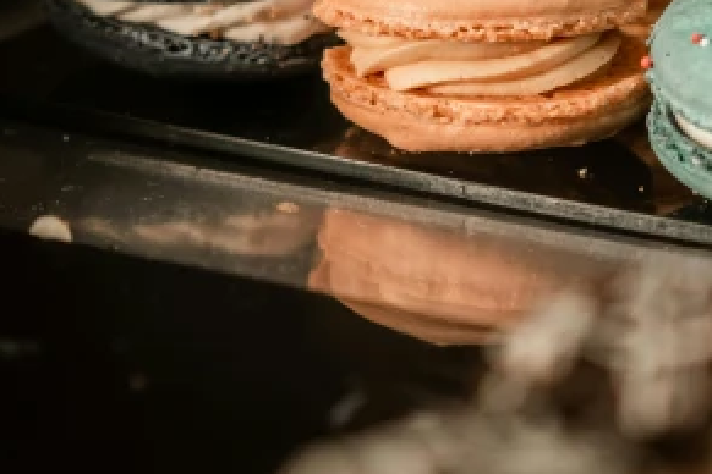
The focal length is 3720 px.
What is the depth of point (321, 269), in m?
0.502
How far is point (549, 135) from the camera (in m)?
0.548
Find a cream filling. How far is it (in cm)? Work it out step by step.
Position in the image: (480, 64)
Opposite edges: (353, 64), (610, 59)
Apparent size = sqrt((610 - 353)^2 + (64 - 59)^2) = 257 px
Actual size ≈ 3.8 cm
Depth = focal length * actual size / apparent size = 3720 * 3.8 / 257 = 55.0 cm
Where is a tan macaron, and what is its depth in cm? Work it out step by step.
Position in the image: (483, 37)
Opposite edges: (316, 15), (642, 50)
Apparent size = sqrt((642 - 316)^2 + (50 - 15)^2) = 328 px
Actual size ≈ 4.8 cm
Depth = focal length * actual size / apparent size = 3720 * 4.8 / 328 = 54.4 cm
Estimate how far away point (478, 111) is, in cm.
54.4
